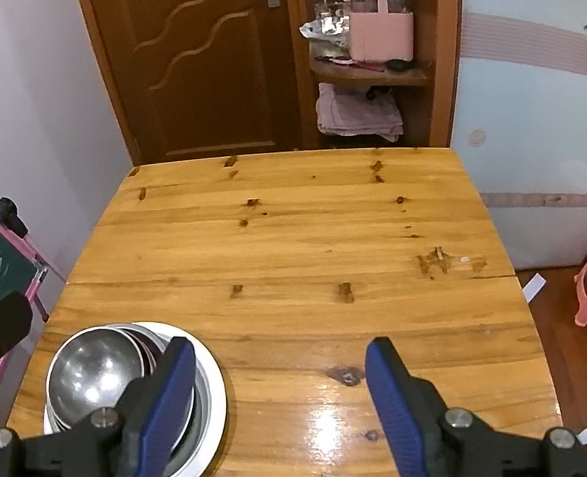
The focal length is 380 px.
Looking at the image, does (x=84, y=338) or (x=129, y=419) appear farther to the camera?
(x=84, y=338)

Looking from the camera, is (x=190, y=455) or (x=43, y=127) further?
(x=43, y=127)

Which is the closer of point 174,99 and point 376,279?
point 376,279

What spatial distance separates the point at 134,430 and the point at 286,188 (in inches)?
22.43

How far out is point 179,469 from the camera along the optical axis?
0.30 meters

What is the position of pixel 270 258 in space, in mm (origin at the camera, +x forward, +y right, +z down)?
(512, -32, 28)

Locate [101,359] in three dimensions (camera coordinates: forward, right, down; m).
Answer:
(0.318, -0.187, 0.118)

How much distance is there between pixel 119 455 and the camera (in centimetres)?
6.5

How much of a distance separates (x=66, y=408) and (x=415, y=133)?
1.05 metres

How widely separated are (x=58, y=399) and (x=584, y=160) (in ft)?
4.49

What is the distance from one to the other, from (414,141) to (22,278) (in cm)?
109.9

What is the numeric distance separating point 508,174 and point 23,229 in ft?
4.25

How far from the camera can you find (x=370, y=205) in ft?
1.88

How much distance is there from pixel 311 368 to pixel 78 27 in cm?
158.7

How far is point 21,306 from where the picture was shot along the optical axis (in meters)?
0.11

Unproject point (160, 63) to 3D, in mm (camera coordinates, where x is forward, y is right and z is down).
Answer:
(1412, -566, -756)

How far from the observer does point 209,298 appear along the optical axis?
46.9cm

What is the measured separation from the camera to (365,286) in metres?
0.46

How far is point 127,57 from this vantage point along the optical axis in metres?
1.38

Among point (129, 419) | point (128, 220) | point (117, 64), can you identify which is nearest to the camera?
point (129, 419)

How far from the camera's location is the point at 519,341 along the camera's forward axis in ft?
1.22

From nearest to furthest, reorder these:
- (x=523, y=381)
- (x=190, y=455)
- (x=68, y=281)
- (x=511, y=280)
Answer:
(x=190, y=455), (x=523, y=381), (x=511, y=280), (x=68, y=281)

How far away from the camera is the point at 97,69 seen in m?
1.38
